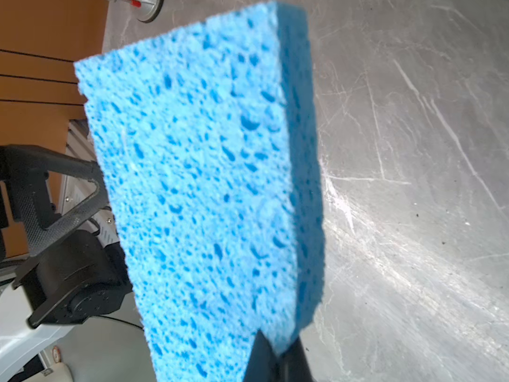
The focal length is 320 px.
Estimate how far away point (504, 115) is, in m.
0.208
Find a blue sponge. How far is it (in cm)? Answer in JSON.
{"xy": [198, 203], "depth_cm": 8.8}
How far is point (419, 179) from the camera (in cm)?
24.1
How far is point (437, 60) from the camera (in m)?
0.228
